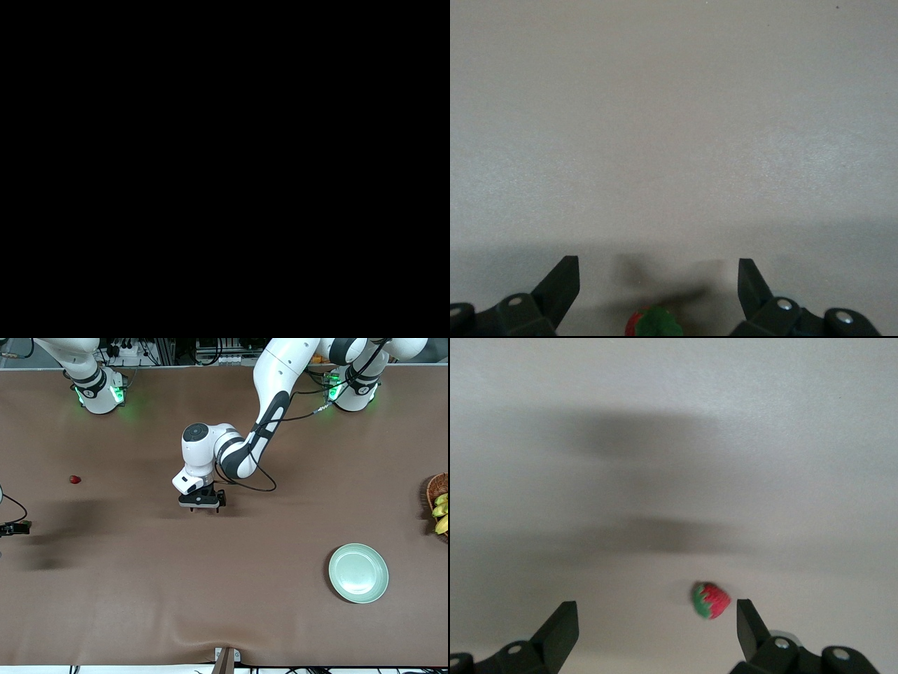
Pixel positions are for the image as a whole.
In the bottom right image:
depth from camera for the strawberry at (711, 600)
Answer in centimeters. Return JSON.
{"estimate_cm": 24.5}
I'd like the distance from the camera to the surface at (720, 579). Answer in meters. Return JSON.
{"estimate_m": 0.262}
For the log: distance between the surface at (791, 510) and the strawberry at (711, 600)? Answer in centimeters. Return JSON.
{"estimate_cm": 10.7}
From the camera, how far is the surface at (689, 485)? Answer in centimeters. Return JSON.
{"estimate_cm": 23.3}
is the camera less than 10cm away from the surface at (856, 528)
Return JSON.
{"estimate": false}
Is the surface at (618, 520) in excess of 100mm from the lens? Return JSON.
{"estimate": true}
